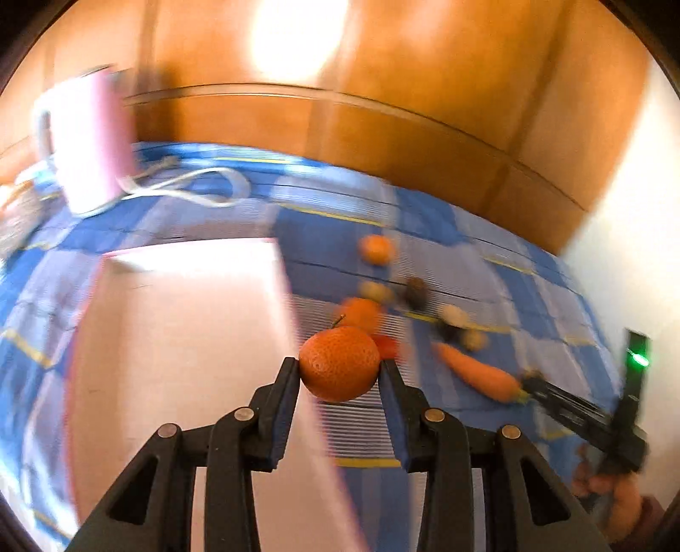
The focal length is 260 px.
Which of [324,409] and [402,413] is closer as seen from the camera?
[402,413]

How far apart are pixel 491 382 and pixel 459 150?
43.7cm

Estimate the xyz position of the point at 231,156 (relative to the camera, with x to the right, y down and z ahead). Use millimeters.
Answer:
(-202, -266, 416)

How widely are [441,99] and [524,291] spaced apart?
0.378 metres

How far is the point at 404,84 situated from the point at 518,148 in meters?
0.281

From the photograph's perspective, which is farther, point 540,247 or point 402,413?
point 540,247

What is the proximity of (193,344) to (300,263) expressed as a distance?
0.490ft

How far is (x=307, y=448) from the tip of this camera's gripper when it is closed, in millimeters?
86

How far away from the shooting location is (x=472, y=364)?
233 millimetres

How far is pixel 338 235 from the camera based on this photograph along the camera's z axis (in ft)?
1.128

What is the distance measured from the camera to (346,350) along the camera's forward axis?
0.104 m

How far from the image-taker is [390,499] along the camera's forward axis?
0.491 feet

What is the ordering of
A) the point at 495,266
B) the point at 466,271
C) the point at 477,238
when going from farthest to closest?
the point at 477,238
the point at 495,266
the point at 466,271

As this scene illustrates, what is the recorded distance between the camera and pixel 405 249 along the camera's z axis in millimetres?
360

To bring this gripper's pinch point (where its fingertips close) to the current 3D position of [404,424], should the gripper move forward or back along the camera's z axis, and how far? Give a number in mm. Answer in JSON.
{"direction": "back", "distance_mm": 59}

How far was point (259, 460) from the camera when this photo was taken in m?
0.061

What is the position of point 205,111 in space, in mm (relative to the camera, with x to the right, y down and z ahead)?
(-248, -345, 352)

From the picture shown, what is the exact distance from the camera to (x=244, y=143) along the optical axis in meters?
0.416

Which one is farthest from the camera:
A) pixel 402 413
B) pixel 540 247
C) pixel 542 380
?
pixel 540 247

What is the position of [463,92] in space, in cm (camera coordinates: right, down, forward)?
(22.8, -37.2, 32.7)

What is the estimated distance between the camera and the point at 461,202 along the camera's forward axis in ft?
1.676

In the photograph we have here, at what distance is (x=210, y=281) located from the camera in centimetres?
24.0

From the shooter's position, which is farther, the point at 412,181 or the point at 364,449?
the point at 412,181

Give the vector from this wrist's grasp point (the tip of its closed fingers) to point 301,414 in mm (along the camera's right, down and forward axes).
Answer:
(-27, 54, 51)

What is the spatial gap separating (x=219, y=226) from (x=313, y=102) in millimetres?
283

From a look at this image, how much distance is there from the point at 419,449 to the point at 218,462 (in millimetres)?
55

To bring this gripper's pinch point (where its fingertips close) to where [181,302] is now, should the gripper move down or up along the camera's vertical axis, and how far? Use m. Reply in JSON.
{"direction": "up", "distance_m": 0.029}
